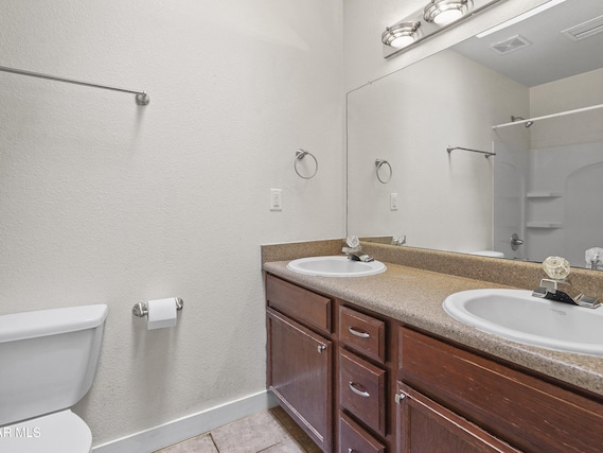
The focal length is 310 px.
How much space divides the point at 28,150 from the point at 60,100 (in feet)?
0.76

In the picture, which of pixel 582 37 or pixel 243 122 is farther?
pixel 243 122

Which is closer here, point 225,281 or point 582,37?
point 582,37

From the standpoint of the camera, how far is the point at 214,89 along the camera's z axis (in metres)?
1.56

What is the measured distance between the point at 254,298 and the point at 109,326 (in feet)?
2.20

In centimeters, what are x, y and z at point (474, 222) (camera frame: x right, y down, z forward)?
(76, -2, 136)

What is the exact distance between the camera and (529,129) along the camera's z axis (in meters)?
1.14

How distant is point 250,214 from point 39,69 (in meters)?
1.02

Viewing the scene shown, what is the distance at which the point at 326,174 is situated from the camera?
6.42 ft

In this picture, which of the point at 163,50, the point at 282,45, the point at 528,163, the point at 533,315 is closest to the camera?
the point at 533,315

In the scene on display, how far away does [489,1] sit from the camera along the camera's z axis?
1253mm

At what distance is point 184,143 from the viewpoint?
58.8 inches

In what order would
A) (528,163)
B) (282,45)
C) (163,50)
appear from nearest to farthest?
1. (528,163)
2. (163,50)
3. (282,45)

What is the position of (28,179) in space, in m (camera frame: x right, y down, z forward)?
(-1.03, -0.18, 1.20)

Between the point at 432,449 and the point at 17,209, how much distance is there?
5.22 ft

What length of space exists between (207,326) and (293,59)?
1.53 metres

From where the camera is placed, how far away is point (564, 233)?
1075 mm

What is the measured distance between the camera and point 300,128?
184 cm

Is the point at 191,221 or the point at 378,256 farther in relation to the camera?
the point at 378,256

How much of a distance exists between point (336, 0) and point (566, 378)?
223 centimetres

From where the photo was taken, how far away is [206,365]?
158 cm

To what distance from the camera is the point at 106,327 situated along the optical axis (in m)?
1.34

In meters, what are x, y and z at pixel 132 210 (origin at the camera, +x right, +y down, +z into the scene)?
(-0.74, -0.07, 1.39)
